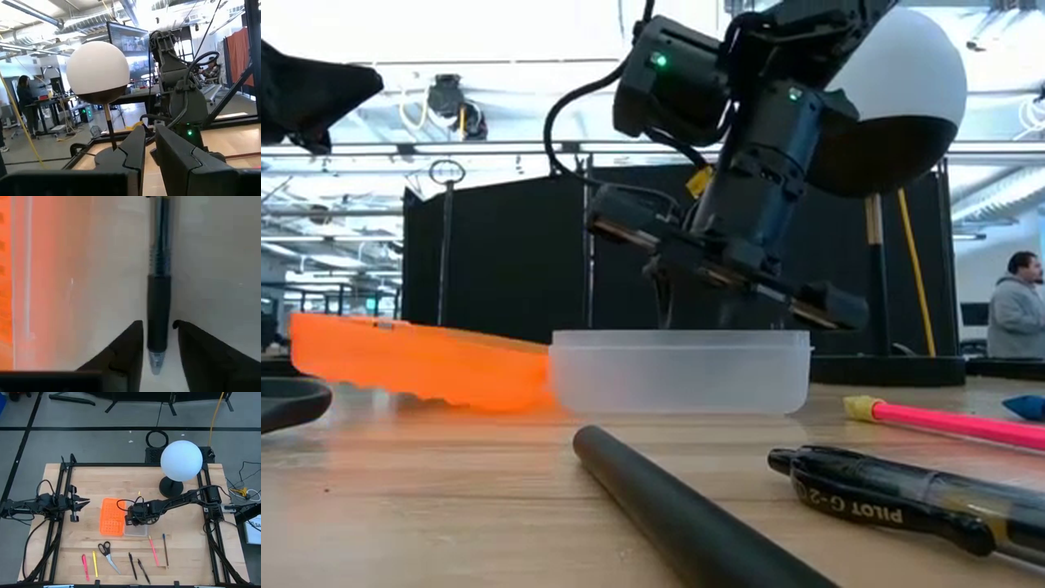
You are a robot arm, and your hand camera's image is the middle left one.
Who's farther from the camera here, the surface at x=103, y=272 or the black pen at x=159, y=271? surface at x=103, y=272
is the surface at x=164, y=325 closer than 50 mm to the camera no
Which is farther from the spot the photo was taken from, the surface at x=145, y=375 or the surface at x=164, y=307? surface at x=145, y=375
Can you tell how far the surface at x=237, y=289 is from the camera? (Unit: mm) A rough figure will do. 88
In this picture, how far from the camera is the surface at x=177, y=244? (Unit: mm) A rough figure will do. 91
